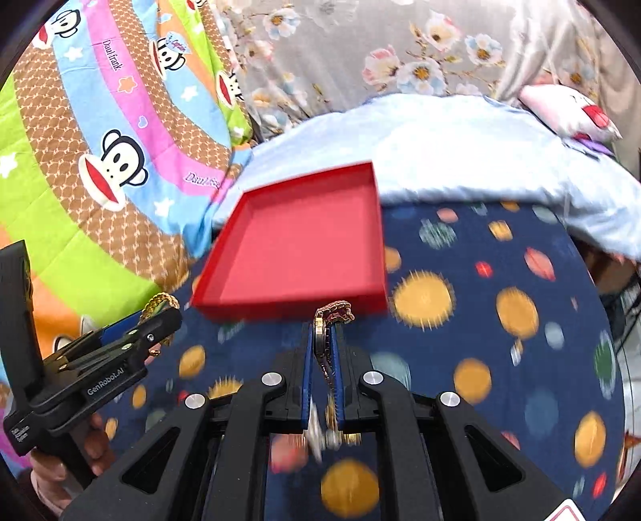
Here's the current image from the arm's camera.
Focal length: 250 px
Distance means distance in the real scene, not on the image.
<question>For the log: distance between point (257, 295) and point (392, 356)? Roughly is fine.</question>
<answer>19 cm</answer>
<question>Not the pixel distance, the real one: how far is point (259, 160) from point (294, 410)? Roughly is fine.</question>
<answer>84 cm</answer>
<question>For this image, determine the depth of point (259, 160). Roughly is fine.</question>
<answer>77 cm</answer>
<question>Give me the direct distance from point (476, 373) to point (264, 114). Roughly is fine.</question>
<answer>127 cm</answer>
